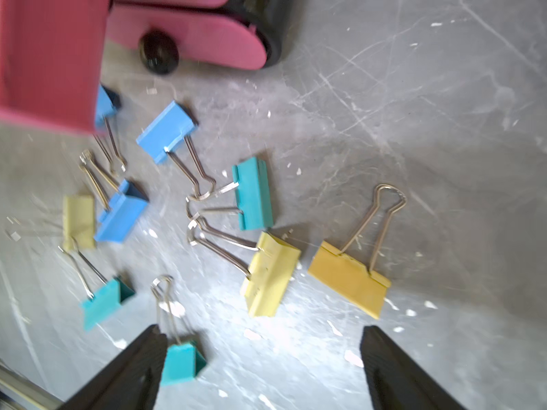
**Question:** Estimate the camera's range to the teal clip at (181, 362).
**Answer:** 18.5 cm

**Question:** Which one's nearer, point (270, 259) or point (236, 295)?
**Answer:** point (270, 259)

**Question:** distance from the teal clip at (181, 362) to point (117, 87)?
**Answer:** 26.2 cm

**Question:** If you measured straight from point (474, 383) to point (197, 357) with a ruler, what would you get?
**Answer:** 19.4 cm

